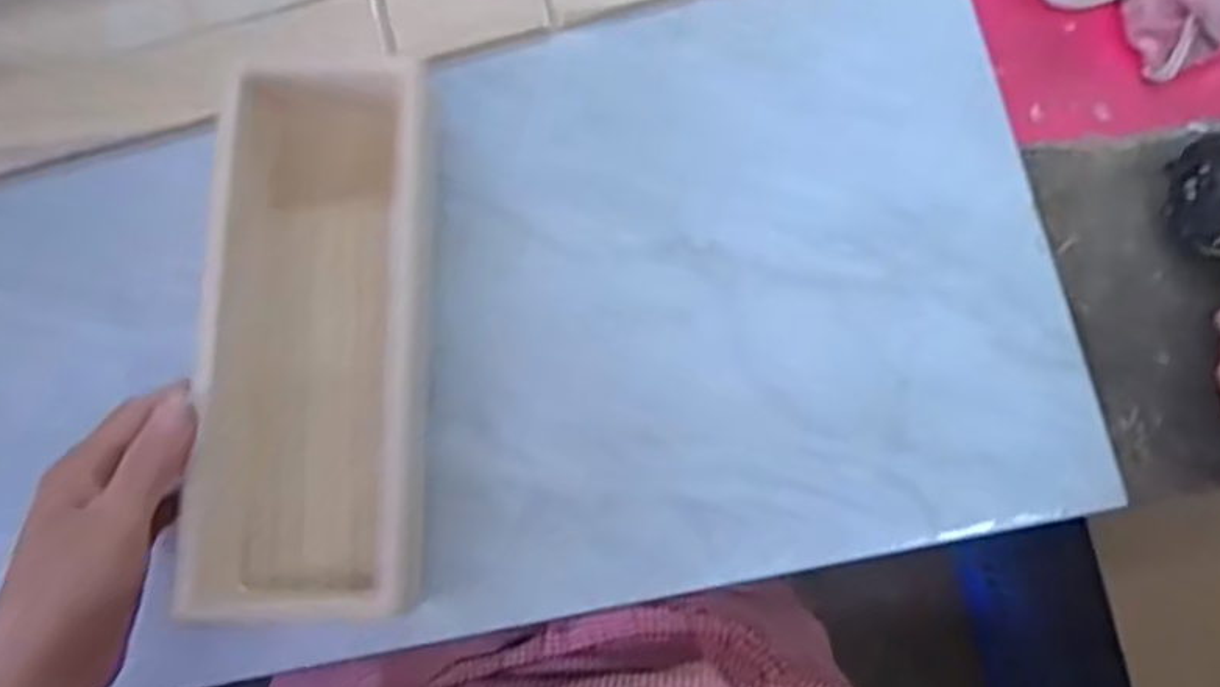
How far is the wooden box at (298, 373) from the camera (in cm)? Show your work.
Edge pixels: (308, 67), (298, 620)
Physical size ≈ 29.3 cm
Size in the image = √((308 − 298)² + (620 − 67)²) = 553 px
Focal length ≈ 890 px
Distance = focal length × physical size ÷ size in the image = 890 × 29.3 ÷ 553 = 47.2 cm
